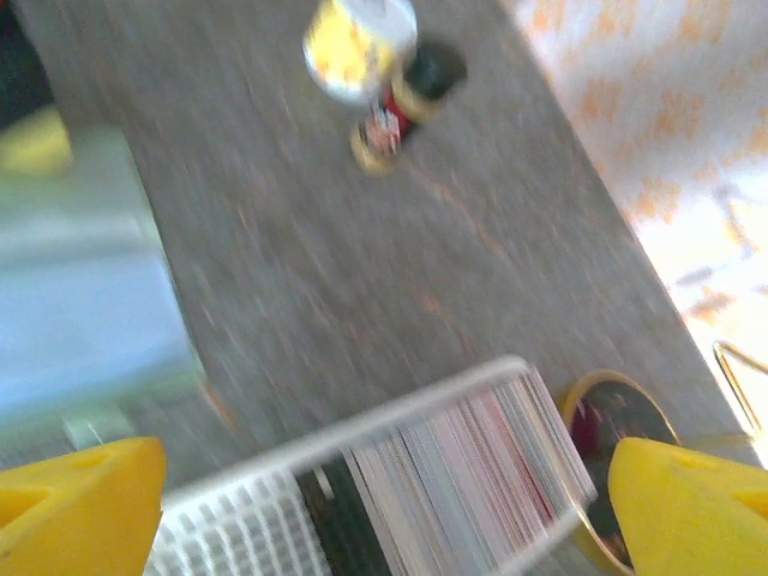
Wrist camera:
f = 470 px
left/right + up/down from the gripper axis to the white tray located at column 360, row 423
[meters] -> 0.015 to the left / 0.104 down
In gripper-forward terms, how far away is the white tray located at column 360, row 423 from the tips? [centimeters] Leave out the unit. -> 12.4
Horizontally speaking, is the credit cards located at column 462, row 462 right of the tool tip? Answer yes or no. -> Yes
